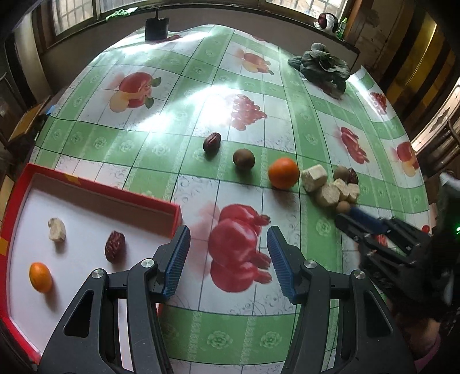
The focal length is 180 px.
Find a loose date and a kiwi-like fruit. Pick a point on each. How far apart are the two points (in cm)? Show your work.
Loose date: at (212, 141), depth ~ 20.4 cm
Kiwi-like fruit: at (243, 157), depth ~ 19.1 cm
Gap across the image ~ 4.2 cm
Depth gap = 20.4 - 19.1 = 1.3 cm
Total distance = sqrt(gap across the image**2 + depth gap**2) = sqrt(4.2**2 + 1.3**2) = 4.4 cm
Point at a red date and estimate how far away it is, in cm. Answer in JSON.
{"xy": [115, 246], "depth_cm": 12.8}
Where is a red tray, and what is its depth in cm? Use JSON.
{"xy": [95, 198], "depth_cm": 15.9}
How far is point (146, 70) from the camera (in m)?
0.243
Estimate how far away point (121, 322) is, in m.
0.106
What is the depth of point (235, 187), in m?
0.196
